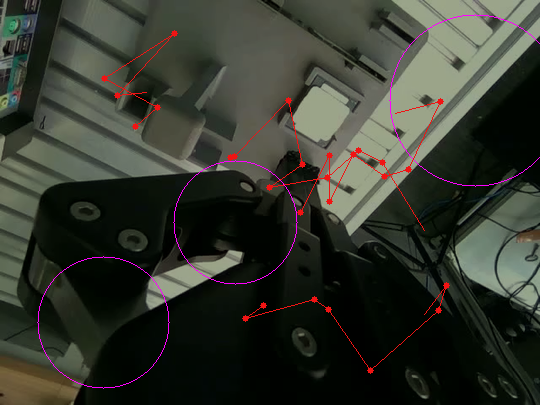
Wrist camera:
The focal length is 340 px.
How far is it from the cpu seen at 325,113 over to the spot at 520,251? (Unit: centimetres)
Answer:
142.9cm.
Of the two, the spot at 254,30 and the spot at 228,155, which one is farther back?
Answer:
The spot at 228,155.
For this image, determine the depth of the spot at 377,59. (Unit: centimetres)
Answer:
29.6cm.
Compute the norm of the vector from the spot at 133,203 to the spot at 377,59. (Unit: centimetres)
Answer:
27.9cm.
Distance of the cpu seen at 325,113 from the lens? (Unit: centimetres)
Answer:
30.9cm.
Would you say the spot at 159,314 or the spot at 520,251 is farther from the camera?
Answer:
The spot at 520,251.
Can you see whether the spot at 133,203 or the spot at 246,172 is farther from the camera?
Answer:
The spot at 246,172.
